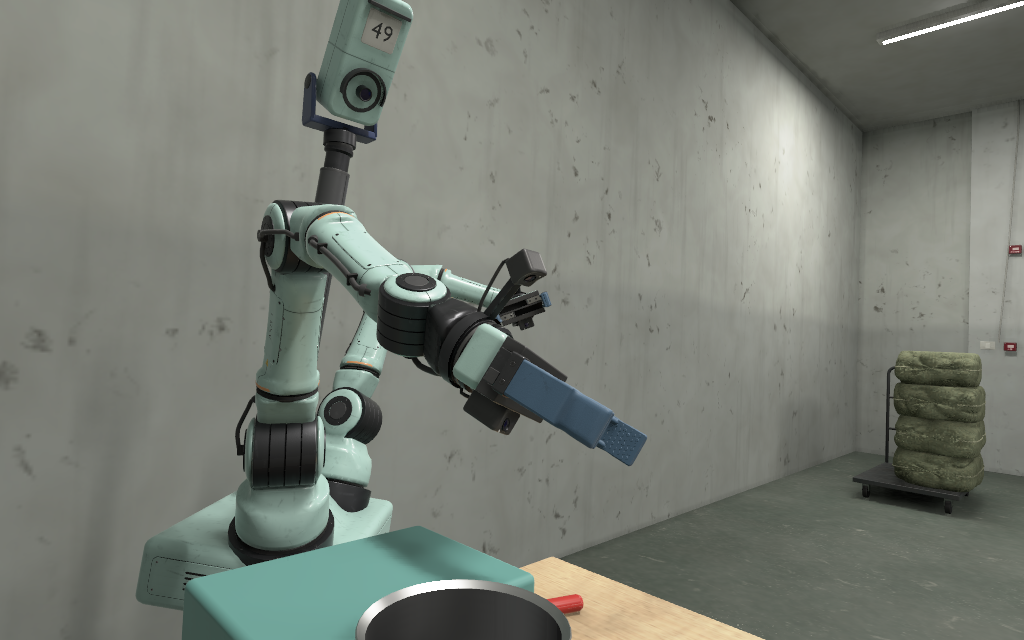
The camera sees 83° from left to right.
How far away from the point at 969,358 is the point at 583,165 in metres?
3.531

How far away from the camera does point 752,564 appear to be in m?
3.261

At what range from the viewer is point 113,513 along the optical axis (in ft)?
5.772

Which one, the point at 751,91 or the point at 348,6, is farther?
the point at 751,91

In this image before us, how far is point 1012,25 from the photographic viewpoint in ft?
15.933

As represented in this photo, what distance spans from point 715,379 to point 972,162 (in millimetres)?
4621

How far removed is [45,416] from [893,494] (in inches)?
231.40

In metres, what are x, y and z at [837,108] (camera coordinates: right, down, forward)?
(3.713, -2.413, 6.631)

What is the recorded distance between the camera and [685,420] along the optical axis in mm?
4216

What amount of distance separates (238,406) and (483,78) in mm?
1853

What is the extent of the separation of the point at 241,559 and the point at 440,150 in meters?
2.100

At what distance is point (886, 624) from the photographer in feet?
8.543

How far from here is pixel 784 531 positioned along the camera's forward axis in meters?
3.882

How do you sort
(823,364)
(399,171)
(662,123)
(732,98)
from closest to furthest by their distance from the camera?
(399,171) → (662,123) → (732,98) → (823,364)

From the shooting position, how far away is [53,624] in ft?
5.445

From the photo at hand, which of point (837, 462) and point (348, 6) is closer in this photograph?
point (348, 6)

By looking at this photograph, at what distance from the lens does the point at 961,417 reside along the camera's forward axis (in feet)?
14.684

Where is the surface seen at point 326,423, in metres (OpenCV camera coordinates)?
(-0.371, 0.207, 1.164)

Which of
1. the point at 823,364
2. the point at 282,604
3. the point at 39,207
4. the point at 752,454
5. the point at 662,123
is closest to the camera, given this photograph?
the point at 282,604

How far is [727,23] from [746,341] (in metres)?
2.586

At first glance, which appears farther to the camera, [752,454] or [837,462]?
[837,462]

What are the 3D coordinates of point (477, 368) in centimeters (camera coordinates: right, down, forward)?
(-2.7, 3.7, 44.8)

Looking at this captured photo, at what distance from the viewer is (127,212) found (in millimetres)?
1780
